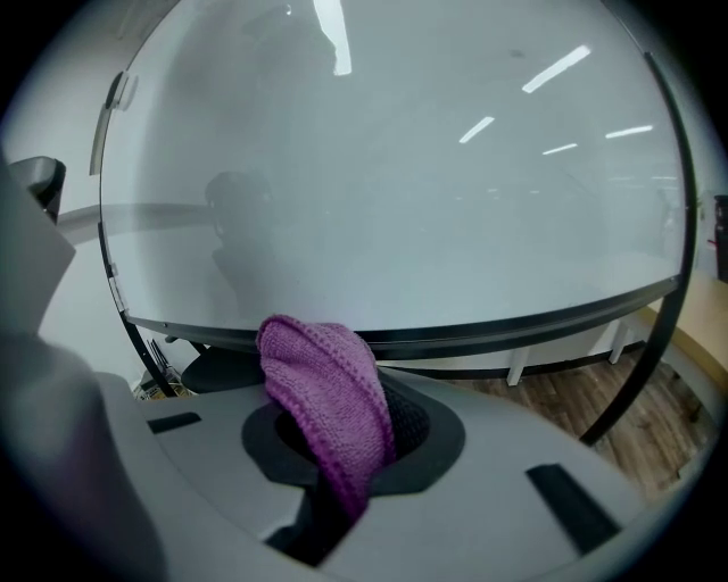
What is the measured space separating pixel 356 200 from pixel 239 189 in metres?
0.342

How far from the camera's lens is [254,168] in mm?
358

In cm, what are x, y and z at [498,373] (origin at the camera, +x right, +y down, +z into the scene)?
(79.9, 50.6, 75.5)

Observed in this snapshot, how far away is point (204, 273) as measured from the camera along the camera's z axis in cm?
47.4

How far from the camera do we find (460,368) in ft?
2.758

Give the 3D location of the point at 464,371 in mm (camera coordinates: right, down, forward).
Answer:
(605, 494, 831)

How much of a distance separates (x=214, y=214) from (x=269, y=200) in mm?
234

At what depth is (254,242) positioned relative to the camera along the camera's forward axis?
404 mm

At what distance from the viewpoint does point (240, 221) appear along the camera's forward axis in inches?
15.72

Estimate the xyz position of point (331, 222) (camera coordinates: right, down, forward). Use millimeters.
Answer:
(-60, -136, 352)

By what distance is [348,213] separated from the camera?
340 mm

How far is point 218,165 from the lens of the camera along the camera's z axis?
14.89 inches

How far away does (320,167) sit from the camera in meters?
0.328

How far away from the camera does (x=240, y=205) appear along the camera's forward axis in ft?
1.274
